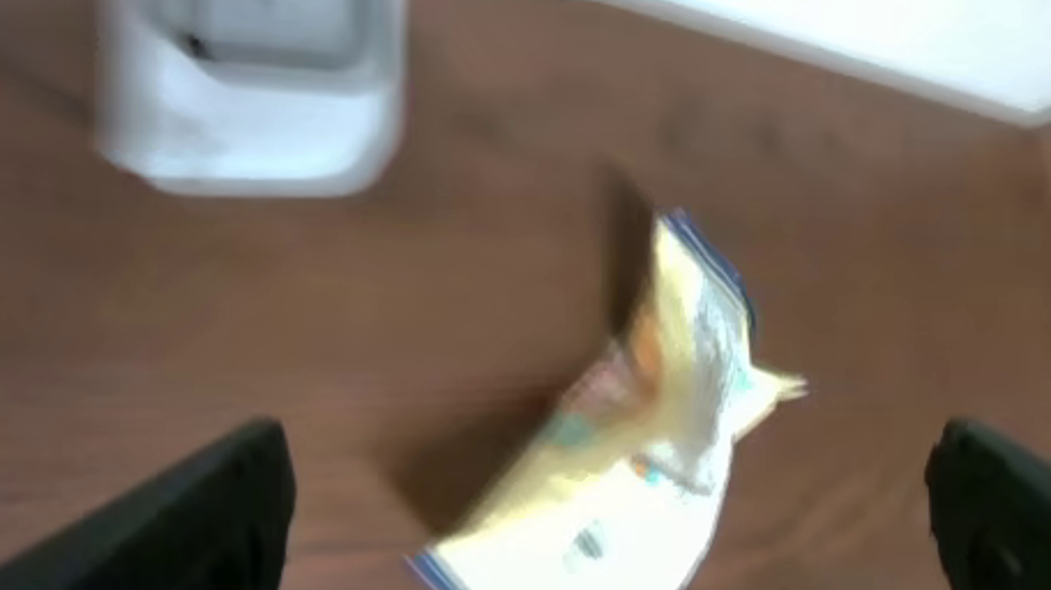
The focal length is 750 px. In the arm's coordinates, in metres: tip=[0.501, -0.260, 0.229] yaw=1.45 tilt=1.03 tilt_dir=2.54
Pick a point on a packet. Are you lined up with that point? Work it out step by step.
Packet: pixel (586, 533)
Where the gripper would land if lowered straight down: (201, 492)
Gap right in the picture ≈ 0.138 m
Gap up in the picture ≈ -0.013 m
Picture right, in the arm's axes = (cos(yaw), sin(yaw)) = (cos(1.45), sin(1.45)) = (0.121, 0.993)
Picture up, in the arm's axes = (-sin(yaw), cos(yaw)) = (-0.993, 0.121)
Move = gap right * picture right + gap up * picture up = 0.138 * (0.121, 0.993) + (-0.013) * (-0.993, 0.121) = (0.030, 0.135) m
Goal = tip + move = (0.501, -0.260) + (0.030, 0.135) = (0.531, -0.125) m
Distance to move = sqrt(0.030^2 + 0.135^2) = 0.138 m
Lined up (within 0.02 m)? 0.138 >= 0.02, so no
